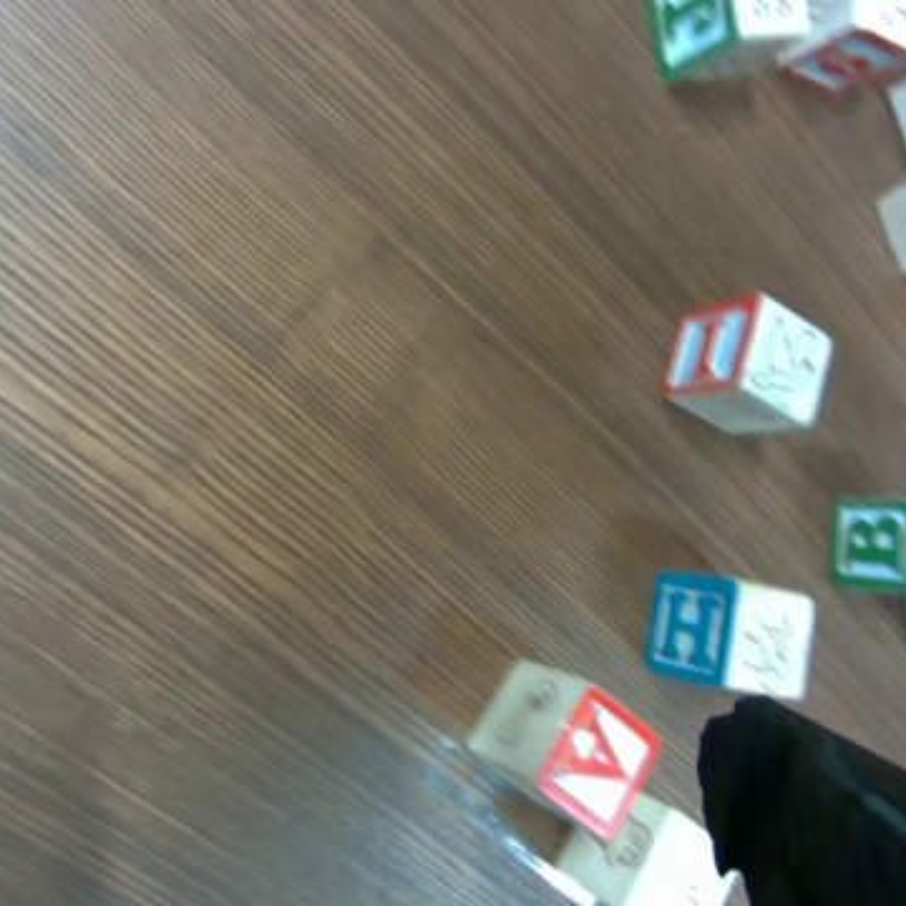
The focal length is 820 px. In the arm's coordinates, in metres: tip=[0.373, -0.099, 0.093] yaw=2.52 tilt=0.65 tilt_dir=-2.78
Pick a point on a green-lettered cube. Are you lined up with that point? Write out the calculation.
Green-lettered cube: at (904, 539)
Where the gripper would land if lowered vertically: (155, 628)
Error right in the picture: about 0.229 m
Error up in the picture: about 0.022 m
Picture right, in the arm's axes = (cos(yaw), sin(yaw)) = (cos(2.52), sin(2.52)) = (-0.813, 0.582)
Picture up, in the arm's axes = (-sin(yaw), cos(yaw)) = (-0.582, -0.813)
Move = error right * picture right + error up * picture up = 0.229 * (-0.813, 0.582) + 0.022 * (-0.582, -0.813) = (-0.199, 0.115) m
Target = tip + move = (0.373, -0.099) + (-0.199, 0.115) = (0.174, 0.016) m
Length of the move = sqrt((-0.199)^2 + 0.115^2) = 0.230 m
Lined up (within 0.02 m)? 0.230 >= 0.02, so no
